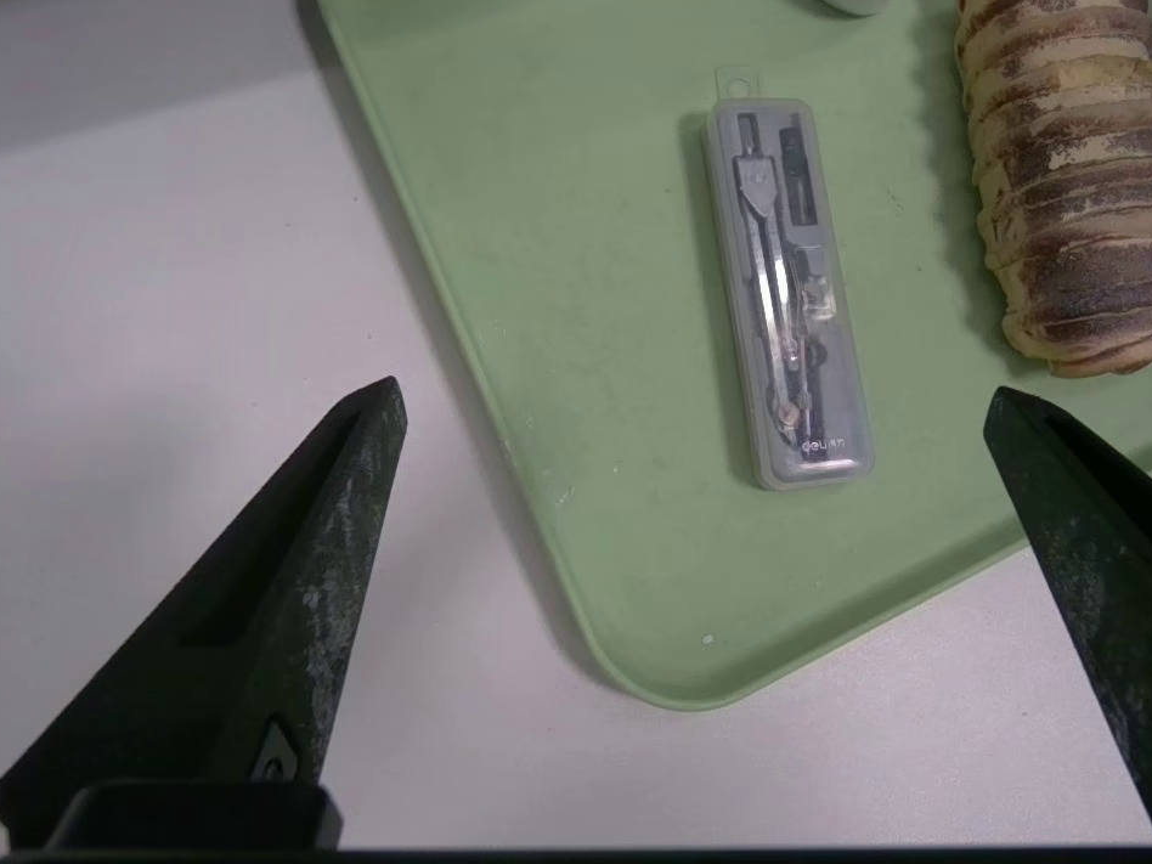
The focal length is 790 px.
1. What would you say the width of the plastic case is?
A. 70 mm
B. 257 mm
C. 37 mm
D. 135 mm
C
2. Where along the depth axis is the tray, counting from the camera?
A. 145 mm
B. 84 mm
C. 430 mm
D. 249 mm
D
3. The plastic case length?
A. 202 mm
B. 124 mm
B
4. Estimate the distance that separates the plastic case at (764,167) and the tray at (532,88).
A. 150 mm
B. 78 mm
B
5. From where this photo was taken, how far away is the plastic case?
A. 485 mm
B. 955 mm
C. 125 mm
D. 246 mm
D
